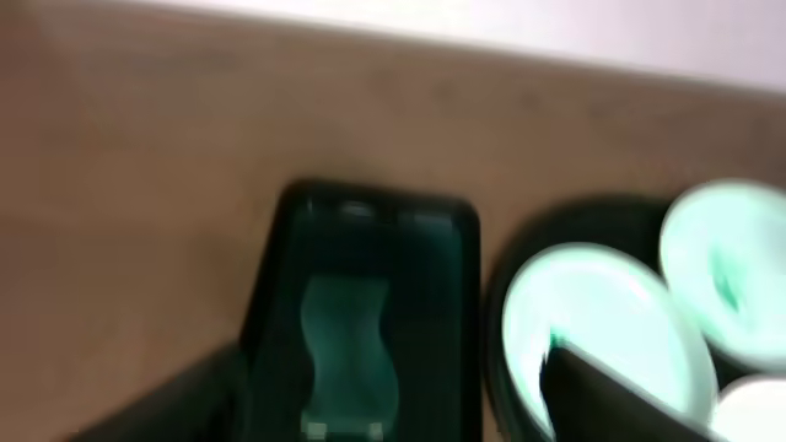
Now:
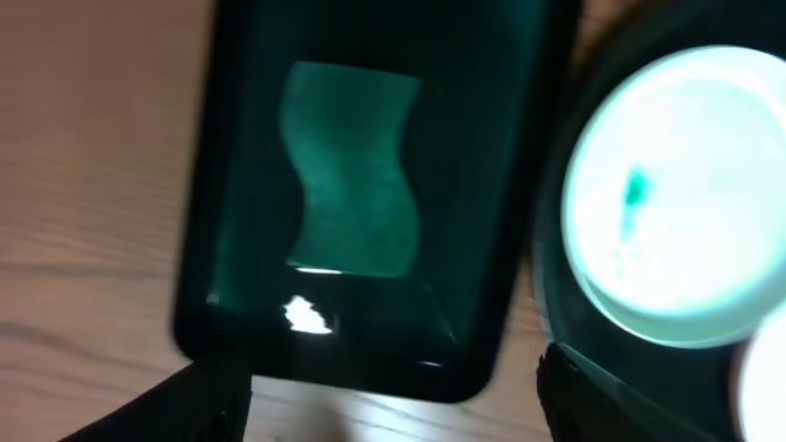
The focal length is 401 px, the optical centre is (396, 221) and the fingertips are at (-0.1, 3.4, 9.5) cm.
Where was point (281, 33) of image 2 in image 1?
[302, 260]
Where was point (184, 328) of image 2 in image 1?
out of view
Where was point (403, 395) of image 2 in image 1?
out of view
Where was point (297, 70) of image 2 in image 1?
[311, 281]
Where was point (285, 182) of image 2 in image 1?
[301, 359]
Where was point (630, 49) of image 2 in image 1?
[519, 253]
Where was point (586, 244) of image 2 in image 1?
[533, 393]
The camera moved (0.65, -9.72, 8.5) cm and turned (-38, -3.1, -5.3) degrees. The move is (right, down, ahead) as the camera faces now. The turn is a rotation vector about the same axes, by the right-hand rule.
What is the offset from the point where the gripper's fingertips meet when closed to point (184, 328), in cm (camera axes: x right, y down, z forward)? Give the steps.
Match in image 1: out of view, so can't triangulate
Depth by eye ~ 22.9 cm
Right of the camera = (x - centre x) * depth / focal length = (184 - 396) * 22.9 / 401 = -12.1 cm
Down from the camera = (y - centre y) * depth / focal length = (328 - 221) * 22.9 / 401 = 6.1 cm
From the fingertips = (right, down, depth) - fingertips = (-12.1, 6.1, 22.9) - (-0.1, 3.4, 9.5) = (-12.0, 2.7, 13.4) cm
If I closed now, would that point be between the fingertips? no
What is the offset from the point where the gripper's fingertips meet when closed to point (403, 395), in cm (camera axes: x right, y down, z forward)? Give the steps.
Match in image 1: out of view, so can't triangulate
Depth by eye ~ 25.6 cm
Right of the camera = (x - centre x) * depth / focal length = (403 - 396) * 25.6 / 401 = 0.4 cm
Down from the camera = (y - centre y) * depth / focal length = (395 - 221) * 25.6 / 401 = 11.1 cm
From the fingertips = (right, down, depth) - fingertips = (0.4, 11.1, 25.6) - (-0.1, 3.4, 9.5) = (0.5, 7.7, 16.1) cm
If I closed now, would that point be between the fingertips? no
